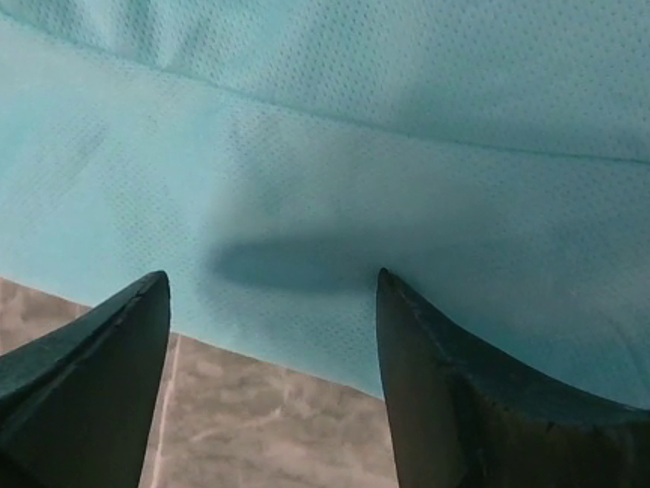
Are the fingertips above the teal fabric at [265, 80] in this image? No.
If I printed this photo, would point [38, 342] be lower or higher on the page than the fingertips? In the photo, point [38, 342] appears lower than the fingertips.
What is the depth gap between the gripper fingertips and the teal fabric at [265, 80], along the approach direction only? Around 2.6 cm to go.
